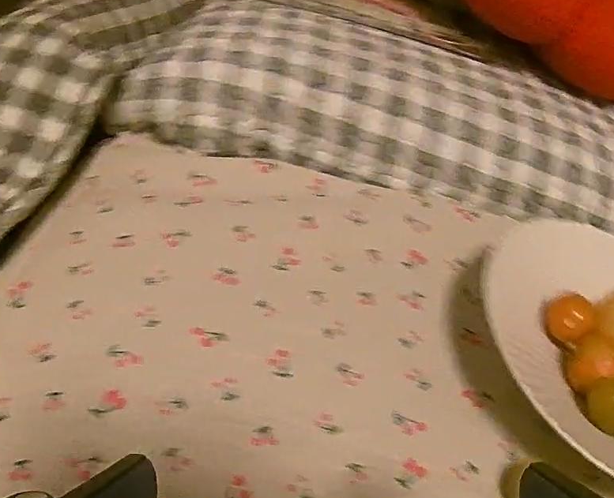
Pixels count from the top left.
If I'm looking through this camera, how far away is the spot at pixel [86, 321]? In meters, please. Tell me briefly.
About 0.305 metres.
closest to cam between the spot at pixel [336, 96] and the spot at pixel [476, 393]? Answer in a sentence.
That's the spot at pixel [476, 393].
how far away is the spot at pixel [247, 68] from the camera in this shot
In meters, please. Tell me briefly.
Depth: 0.418 metres.
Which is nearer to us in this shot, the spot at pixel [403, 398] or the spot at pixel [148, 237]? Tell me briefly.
The spot at pixel [403, 398], it seems.
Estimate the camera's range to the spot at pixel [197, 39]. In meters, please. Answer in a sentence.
That's 0.443 metres.
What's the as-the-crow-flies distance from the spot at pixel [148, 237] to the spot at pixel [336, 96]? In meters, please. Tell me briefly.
About 0.171 metres, straight-line.
